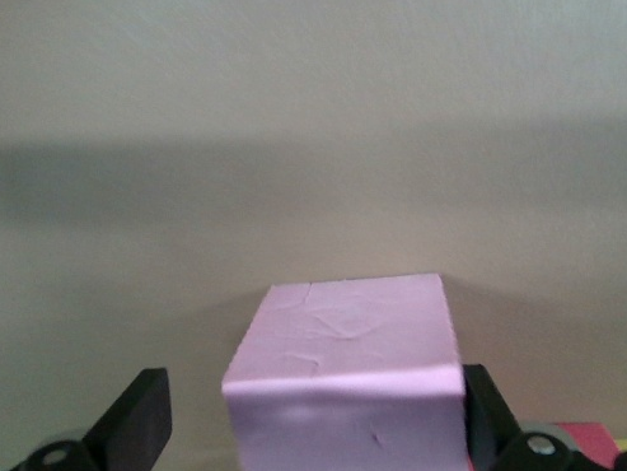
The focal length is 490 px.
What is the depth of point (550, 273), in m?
0.183
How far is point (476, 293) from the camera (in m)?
0.186
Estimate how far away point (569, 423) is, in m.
0.197
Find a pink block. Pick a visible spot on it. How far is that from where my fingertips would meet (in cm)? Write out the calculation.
Where the fingertips would meet: pixel (316, 372), depth ≈ 16.4 cm
Pink block: pixel (344, 385), depth ≈ 13.2 cm
Ahead = object depth − fingertip depth = 13.2 − 16.4 = -3.2 cm
Right of the fingertips ≈ 0.9 cm
Down from the fingertips ≈ -0.8 cm
Distance = √(ahead² + right² + down²) = √((-3.2)² + 0.9² + (-0.8)²) = 3.4 cm
